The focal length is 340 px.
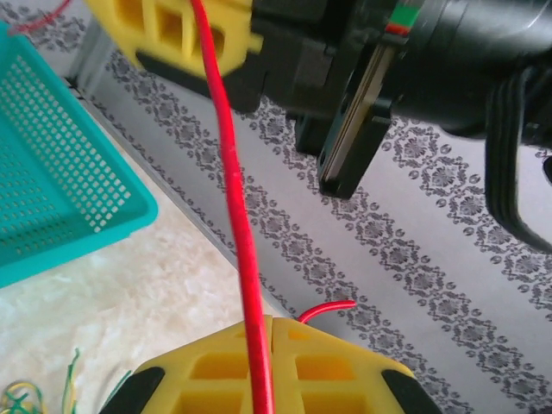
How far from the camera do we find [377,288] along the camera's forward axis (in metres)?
0.595

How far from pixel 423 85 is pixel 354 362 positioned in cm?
7.0

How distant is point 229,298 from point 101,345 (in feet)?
0.686

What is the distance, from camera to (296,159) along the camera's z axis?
57.5 centimetres

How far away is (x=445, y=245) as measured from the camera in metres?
0.529

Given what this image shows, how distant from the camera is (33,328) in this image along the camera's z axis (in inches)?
13.50

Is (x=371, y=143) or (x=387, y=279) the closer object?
(x=371, y=143)

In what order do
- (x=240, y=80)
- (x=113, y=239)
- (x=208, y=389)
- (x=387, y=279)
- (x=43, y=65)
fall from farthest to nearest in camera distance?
(x=387, y=279)
(x=43, y=65)
(x=113, y=239)
(x=240, y=80)
(x=208, y=389)

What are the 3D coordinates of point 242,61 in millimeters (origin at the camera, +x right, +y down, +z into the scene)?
(-7, -37, 83)

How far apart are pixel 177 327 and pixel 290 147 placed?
0.329 metres

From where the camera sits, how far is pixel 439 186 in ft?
1.656

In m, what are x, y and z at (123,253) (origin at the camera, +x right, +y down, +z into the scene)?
(-0.203, 0.060, 0.469)

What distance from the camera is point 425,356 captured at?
0.601m

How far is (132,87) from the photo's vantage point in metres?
0.651

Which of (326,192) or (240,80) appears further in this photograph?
(326,192)

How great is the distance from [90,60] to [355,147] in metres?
0.706

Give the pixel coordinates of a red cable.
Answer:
(237, 216)

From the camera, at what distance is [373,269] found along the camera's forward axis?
0.586 meters
